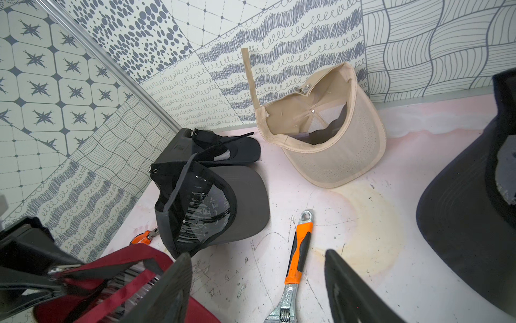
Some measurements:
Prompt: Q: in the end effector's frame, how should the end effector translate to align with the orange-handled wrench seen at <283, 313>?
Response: Jog 1.6 in to the right and 9.0 in down.

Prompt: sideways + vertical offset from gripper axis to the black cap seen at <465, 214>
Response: The alignment correction needed for the black cap seen at <465, 214> in gripper coordinates is 9.8 in to the right and 2.6 in down.

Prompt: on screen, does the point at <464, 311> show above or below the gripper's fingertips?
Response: In the image, the point at <464, 311> is below the gripper's fingertips.

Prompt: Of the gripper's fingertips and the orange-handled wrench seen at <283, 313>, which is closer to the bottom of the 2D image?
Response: The orange-handled wrench seen at <283, 313> is nearer the bottom of the 2D image than the gripper's fingertips.

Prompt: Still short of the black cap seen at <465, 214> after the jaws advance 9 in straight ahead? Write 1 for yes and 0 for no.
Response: 0

